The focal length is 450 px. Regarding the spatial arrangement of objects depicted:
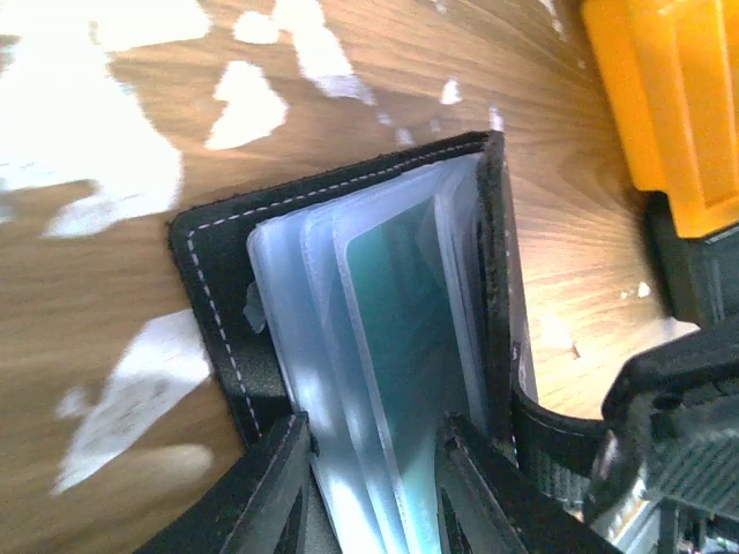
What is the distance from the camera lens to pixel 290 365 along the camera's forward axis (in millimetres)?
86

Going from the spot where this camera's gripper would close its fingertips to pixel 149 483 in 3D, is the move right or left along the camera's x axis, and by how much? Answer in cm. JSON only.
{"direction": "left", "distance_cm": 4.0}

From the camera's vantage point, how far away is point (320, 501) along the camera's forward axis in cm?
9.5

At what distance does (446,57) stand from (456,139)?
0.026 m

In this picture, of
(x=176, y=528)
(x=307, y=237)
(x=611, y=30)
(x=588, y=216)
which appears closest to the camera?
(x=176, y=528)

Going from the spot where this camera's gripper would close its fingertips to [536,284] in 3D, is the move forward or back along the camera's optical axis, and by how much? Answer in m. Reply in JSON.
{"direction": "forward", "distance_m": 0.075}

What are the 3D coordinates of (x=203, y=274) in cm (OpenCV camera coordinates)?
(-2.9, -0.1, 8.1)

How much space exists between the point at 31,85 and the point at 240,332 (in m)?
0.050

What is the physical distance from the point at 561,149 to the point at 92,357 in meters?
0.172

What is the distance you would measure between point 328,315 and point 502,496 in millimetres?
43

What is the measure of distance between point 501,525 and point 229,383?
0.174ft

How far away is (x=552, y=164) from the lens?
0.566 ft

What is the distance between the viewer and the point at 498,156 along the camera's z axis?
12.3cm

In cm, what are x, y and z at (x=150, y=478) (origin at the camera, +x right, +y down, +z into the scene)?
(-3.9, 3.5, 8.0)

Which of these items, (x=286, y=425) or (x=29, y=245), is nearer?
(x=29, y=245)

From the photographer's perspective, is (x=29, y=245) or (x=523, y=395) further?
(x=523, y=395)

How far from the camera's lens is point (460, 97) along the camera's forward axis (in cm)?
13.2

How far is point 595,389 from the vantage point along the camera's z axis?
218 mm

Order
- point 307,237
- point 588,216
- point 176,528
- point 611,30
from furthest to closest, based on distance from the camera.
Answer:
point 588,216, point 611,30, point 307,237, point 176,528

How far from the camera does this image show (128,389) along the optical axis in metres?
0.077

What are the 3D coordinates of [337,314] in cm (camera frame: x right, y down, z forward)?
(-0.6, 0.6, 8.7)

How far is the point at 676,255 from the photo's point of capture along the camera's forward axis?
0.796 feet

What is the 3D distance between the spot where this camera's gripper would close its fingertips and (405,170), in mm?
63

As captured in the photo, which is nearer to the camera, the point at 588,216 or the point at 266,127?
the point at 266,127

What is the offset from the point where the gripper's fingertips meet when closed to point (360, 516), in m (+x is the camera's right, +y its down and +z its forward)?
(-0.002, 0.016, 0.001)

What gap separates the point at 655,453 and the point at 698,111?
162 millimetres

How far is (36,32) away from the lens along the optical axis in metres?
0.065
